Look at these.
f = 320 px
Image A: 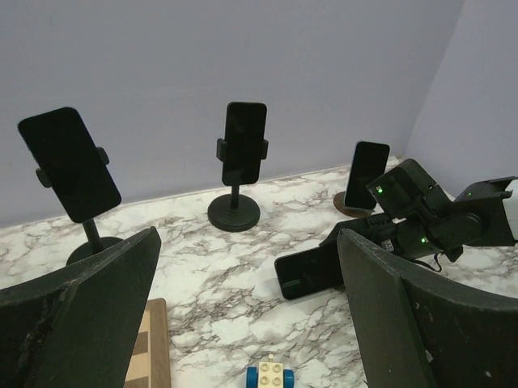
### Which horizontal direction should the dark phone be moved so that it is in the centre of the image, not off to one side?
right

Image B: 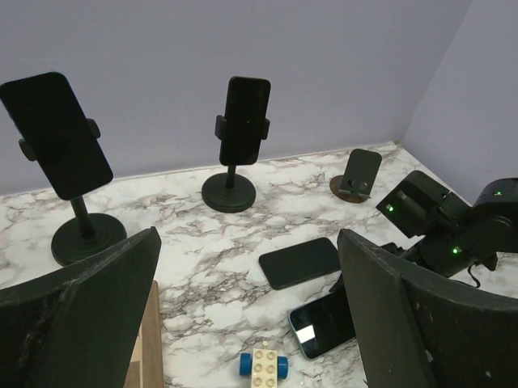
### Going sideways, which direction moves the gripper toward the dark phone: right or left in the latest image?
left

